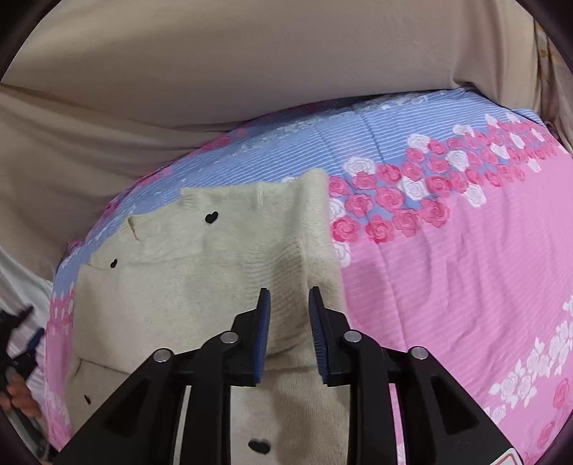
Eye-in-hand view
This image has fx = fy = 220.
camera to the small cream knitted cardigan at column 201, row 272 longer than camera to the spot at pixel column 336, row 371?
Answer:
yes
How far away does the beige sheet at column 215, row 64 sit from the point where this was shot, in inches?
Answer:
roughly 8.5 inches
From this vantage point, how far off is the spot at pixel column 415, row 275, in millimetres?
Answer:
roughly 170 millimetres
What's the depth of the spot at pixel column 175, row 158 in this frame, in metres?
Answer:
roughly 0.428 metres
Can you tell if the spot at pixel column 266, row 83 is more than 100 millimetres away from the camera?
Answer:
yes
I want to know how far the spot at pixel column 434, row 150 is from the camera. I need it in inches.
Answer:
roughly 8.9 inches
